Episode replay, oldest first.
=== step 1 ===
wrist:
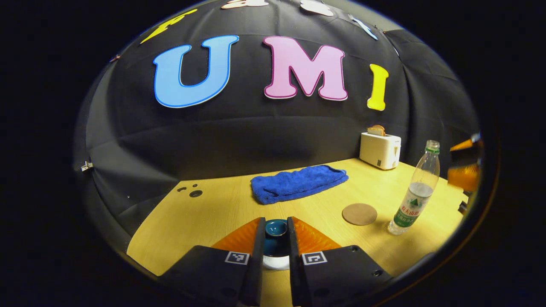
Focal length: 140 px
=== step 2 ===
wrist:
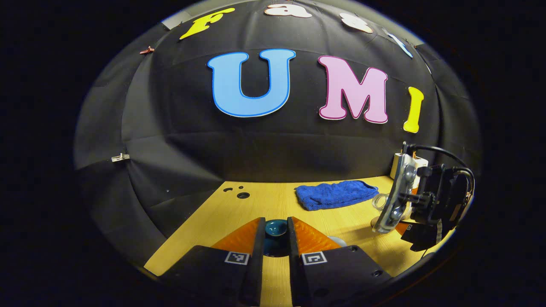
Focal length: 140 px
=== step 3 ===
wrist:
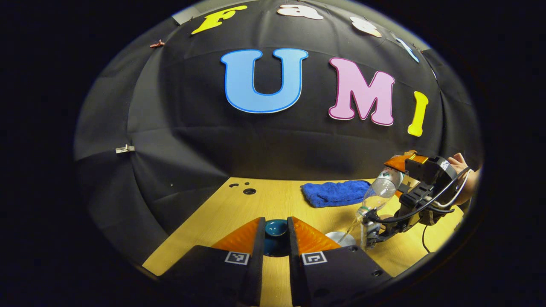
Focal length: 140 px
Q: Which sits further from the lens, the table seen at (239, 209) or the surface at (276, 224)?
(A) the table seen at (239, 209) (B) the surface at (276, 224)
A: A
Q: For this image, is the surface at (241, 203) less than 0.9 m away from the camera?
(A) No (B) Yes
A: B
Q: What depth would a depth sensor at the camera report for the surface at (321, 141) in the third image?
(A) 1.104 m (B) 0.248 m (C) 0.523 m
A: C
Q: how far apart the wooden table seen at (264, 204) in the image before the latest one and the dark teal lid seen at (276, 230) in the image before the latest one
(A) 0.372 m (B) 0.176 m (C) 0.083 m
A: A
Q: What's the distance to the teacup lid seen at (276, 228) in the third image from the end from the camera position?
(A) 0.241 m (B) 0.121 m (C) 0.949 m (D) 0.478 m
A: B
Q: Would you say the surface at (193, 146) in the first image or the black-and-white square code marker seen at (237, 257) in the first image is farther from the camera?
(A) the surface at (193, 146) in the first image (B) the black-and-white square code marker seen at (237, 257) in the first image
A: A
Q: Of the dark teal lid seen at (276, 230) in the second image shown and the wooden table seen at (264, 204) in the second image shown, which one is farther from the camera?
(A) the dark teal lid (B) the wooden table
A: B
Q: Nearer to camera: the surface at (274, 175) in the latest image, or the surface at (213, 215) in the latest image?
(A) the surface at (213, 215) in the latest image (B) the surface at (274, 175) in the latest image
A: A
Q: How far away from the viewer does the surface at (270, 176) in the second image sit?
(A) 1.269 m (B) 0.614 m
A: B
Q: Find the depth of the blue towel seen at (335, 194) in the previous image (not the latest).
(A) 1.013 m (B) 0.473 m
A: B
